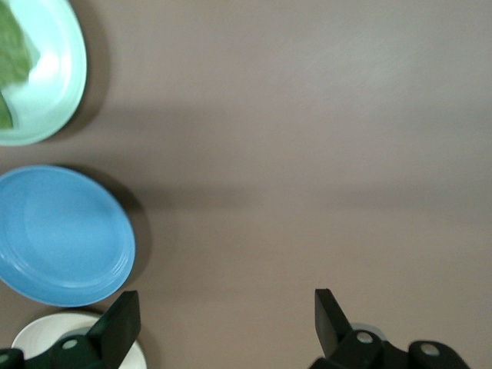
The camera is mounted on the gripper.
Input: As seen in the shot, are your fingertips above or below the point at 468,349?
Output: Above
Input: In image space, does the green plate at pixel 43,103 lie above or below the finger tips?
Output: Above
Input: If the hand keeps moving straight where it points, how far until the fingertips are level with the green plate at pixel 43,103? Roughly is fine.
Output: Approx. 18 cm
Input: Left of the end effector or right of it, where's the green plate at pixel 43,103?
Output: Left
